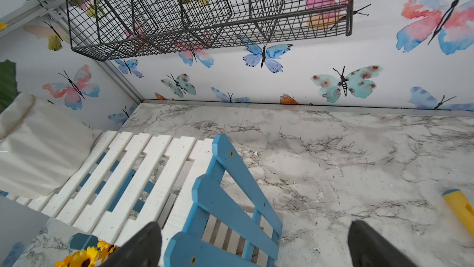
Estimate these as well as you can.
(1) The yellow scoop: still ahead of the fingertips after they advance 11 cm in the direction they face?
Solution: Yes.
(2) sideways move needed to align with the yellow scoop? [cm]
Solution: Right by 31.6 cm.
